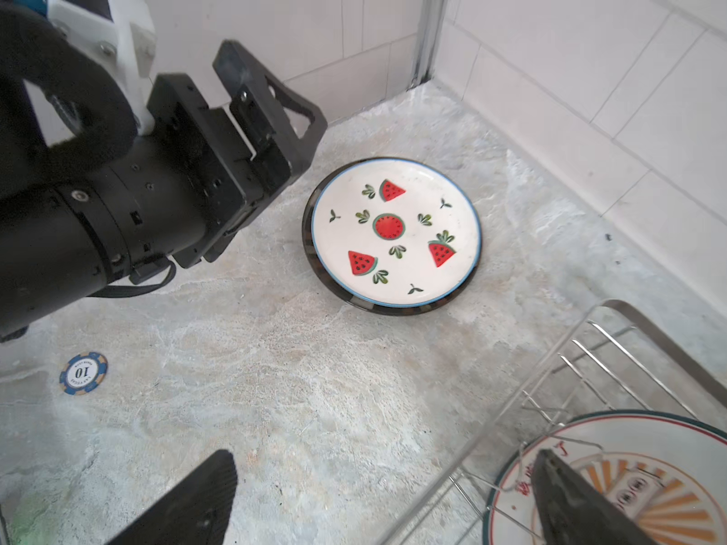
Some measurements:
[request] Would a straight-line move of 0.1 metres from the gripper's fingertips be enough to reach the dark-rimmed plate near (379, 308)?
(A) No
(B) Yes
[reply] (A)
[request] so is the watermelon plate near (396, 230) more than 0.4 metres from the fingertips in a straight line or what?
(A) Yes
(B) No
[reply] (B)
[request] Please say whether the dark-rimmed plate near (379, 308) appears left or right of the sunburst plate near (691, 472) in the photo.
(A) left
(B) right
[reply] (A)
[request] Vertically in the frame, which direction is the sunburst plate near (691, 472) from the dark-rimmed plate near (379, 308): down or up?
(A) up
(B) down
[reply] (B)
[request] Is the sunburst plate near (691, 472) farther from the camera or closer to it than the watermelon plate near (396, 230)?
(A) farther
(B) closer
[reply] (B)
